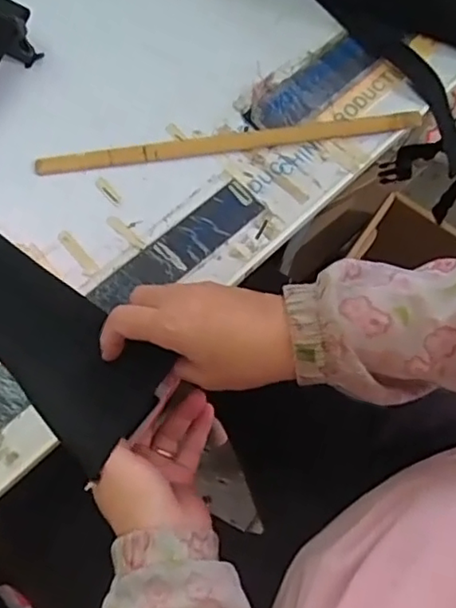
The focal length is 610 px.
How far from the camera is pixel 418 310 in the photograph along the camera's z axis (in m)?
0.37

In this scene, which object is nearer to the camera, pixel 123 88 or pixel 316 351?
pixel 316 351

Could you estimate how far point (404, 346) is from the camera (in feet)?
1.23

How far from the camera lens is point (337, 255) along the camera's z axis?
1196 millimetres

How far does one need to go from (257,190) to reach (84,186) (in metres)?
0.15

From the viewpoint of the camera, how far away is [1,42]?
50.0 cm

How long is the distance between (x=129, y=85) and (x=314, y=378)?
0.33m

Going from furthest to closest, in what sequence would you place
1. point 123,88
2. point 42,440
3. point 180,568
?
point 123,88
point 42,440
point 180,568

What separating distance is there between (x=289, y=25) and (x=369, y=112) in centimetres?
11.6

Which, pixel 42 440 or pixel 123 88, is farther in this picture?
pixel 123 88

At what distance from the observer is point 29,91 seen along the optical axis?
541 mm

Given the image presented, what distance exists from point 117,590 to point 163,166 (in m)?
0.33

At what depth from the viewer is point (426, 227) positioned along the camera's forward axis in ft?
3.53

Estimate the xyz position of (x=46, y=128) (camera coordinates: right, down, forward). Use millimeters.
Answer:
(-164, -159, 532)

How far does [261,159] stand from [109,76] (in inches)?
6.49

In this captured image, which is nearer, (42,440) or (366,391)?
(366,391)

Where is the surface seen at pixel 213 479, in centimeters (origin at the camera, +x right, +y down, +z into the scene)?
(-3.1, 32.2, 115.8)

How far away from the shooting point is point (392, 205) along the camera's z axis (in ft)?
3.51

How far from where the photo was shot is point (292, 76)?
1.834 feet

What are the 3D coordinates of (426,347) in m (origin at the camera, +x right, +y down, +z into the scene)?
(0.115, 0.025, 0.371)

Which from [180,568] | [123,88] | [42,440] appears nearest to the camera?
[180,568]

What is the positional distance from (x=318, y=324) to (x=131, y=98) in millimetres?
303

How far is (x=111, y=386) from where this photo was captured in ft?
1.42
